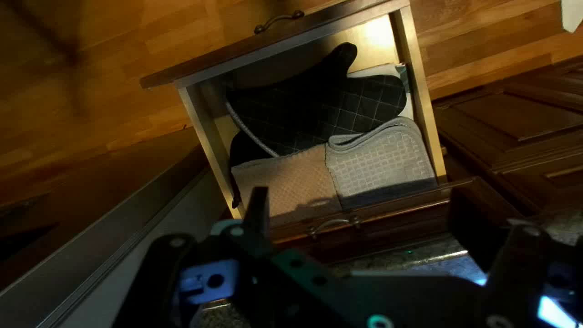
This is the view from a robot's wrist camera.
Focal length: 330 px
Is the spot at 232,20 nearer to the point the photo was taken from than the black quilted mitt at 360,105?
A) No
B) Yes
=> A) No
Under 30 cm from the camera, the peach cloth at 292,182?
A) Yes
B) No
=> B) No
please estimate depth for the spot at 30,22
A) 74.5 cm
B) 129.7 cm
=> B) 129.7 cm
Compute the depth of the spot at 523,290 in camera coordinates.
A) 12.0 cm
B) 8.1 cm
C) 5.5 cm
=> B) 8.1 cm
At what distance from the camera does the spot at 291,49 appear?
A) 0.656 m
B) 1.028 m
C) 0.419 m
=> A) 0.656 m
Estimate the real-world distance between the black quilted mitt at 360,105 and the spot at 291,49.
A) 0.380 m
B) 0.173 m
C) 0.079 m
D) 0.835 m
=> B) 0.173 m
